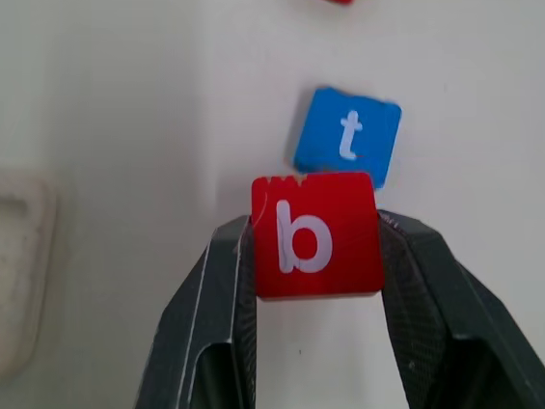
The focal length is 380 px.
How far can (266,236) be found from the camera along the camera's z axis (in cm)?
9.6

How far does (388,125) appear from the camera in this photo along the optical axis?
133 millimetres

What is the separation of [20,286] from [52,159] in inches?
1.65

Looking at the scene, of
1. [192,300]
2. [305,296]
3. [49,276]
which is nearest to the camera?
[192,300]

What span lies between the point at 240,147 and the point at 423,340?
0.296 ft

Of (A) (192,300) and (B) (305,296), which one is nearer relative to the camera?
(A) (192,300)

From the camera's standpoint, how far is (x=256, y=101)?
13.8 centimetres

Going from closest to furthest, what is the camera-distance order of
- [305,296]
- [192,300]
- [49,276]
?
[192,300]
[305,296]
[49,276]

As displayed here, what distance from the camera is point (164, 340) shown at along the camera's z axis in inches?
2.38

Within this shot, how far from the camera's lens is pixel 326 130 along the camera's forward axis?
132 mm

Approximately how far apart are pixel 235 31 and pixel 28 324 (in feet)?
0.40

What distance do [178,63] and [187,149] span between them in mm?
34

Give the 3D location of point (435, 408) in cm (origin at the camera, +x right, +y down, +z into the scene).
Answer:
(2.8, 3.5, 6.5)

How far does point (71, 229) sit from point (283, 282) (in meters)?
0.07

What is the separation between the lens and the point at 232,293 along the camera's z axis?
2.63 inches

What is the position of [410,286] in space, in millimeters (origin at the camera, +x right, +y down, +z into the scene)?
(25, 15, 70)

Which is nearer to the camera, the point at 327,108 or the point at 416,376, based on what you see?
the point at 416,376

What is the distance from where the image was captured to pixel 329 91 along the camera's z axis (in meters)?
0.14

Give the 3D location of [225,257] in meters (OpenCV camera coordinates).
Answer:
(-0.009, 0.010, 0.076)

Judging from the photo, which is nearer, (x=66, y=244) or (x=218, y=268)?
(x=218, y=268)

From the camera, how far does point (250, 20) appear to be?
144 millimetres

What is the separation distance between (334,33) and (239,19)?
0.04 m

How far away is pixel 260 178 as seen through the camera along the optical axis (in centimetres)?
9.9
